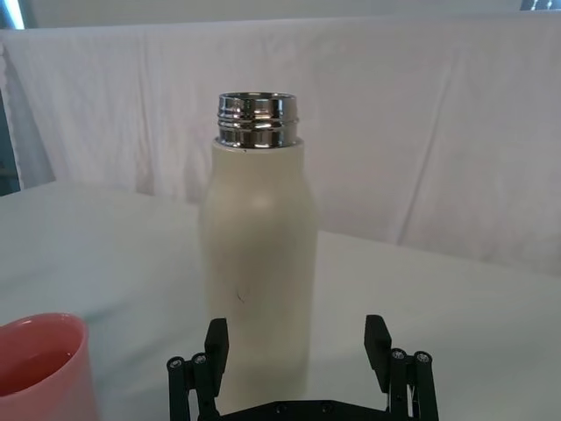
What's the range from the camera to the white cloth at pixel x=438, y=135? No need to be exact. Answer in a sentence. In this image, the depth of the white cloth at pixel x=438, y=135 is roughly 47 cm.
